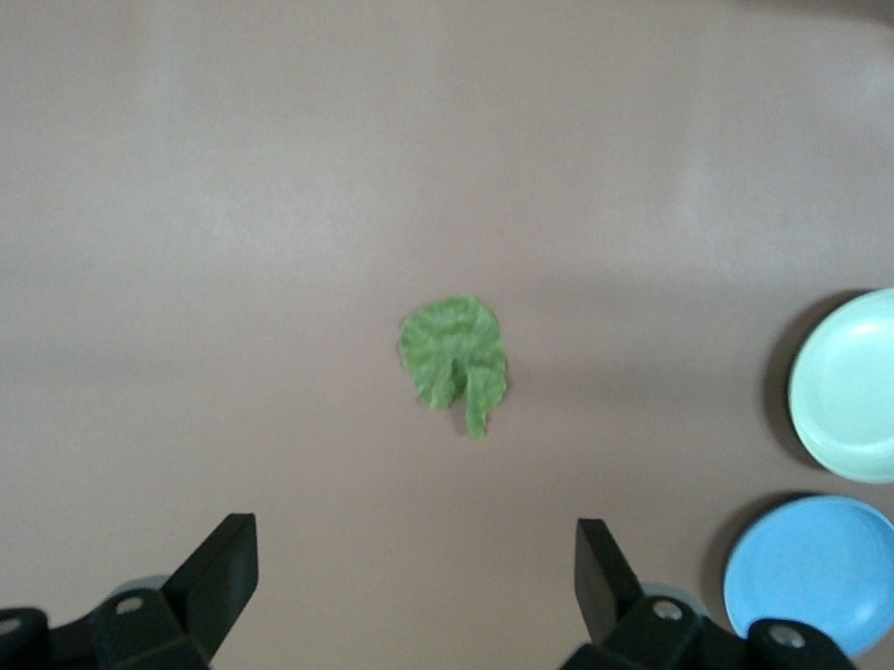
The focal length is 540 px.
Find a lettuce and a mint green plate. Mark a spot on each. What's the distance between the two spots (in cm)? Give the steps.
Lettuce: pixel (456, 359), depth ≈ 54.2 cm
Mint green plate: pixel (848, 385), depth ≈ 55.0 cm
Gap in the image plane ≈ 40.3 cm
Depth gap = 55.0 − 54.2 = 0.8 cm
Distance = √(gap in the image plane² + depth gap²) = √(40.3² + 0.8²) = 40.3 cm
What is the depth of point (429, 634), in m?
0.596
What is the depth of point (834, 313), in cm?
52.7
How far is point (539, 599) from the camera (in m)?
0.593
